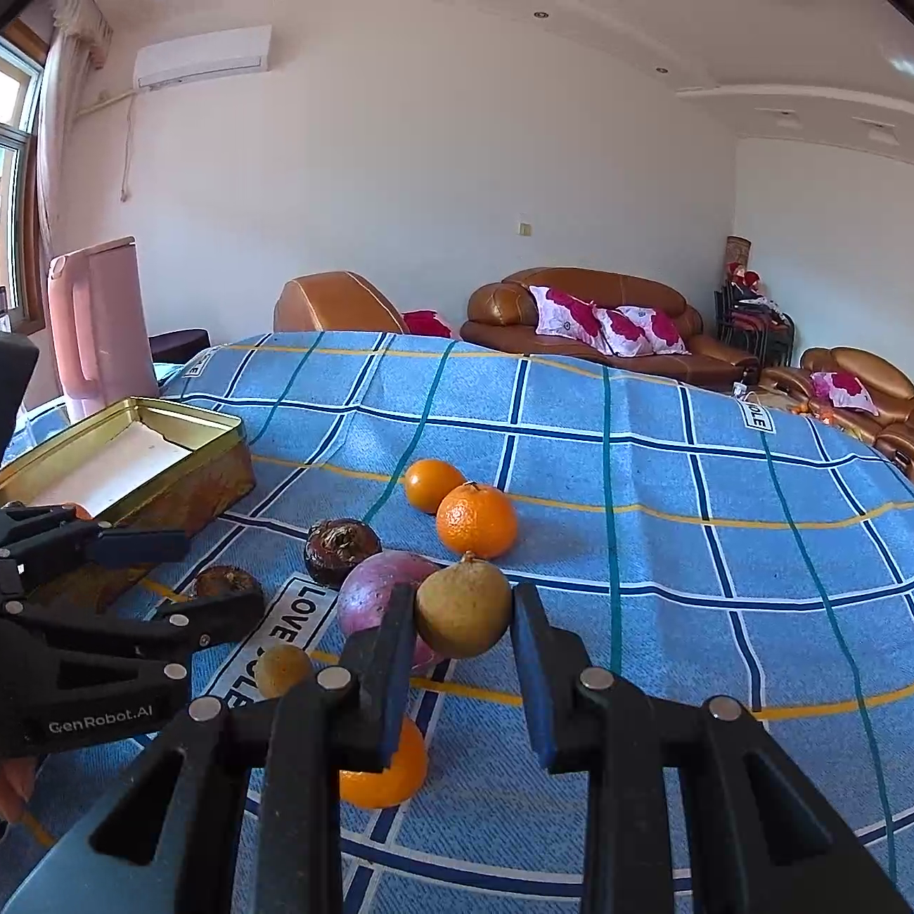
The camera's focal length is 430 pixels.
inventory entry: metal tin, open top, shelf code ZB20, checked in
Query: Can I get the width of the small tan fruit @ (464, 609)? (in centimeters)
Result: ~2.7 cm.
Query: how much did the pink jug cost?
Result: can't tell from the photo
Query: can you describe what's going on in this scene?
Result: a black gripper is holding a round tan fruit above a table covered with a blue checked cloth, with oranges and other produce around it. another gripper is on the left near an open gold-coloured tin and a pink jug. behind the table there are brown leather sofas with pink and white cushions against a pale wall.
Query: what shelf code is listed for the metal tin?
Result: the shelf code listed for the tin is ZB20.
